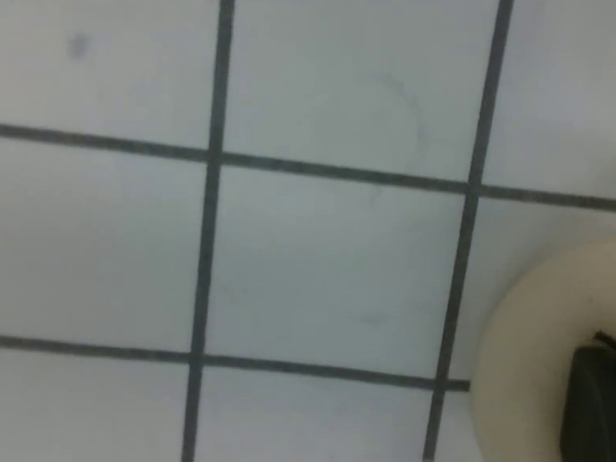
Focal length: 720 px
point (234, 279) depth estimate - 142 mm.
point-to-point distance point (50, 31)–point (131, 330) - 58 mm.
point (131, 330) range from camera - 145 mm.
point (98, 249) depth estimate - 141 mm.
